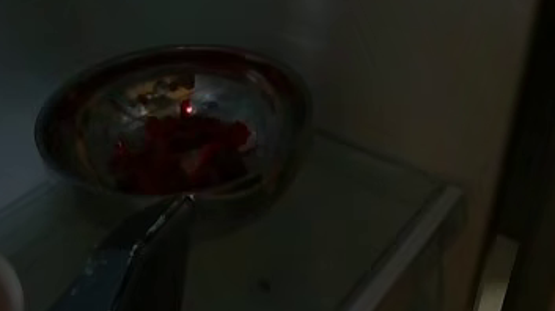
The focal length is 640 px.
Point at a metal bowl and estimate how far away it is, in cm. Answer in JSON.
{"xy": [231, 85], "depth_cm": 47.0}
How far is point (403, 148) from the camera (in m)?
0.496
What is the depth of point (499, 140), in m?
0.454
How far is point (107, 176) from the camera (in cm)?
41.9
